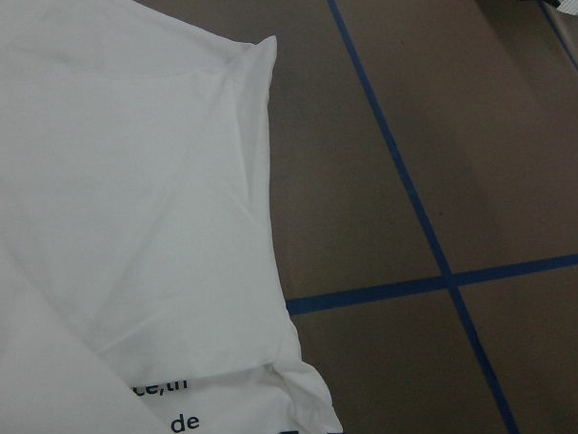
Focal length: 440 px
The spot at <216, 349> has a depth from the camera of 24.1 centimetres.
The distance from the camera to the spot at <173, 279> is 25.2 centimetres.
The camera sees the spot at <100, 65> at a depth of 30.8 centimetres.
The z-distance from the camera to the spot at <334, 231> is 31.6 centimetres.
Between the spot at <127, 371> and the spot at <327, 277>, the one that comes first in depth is the spot at <127, 371>.
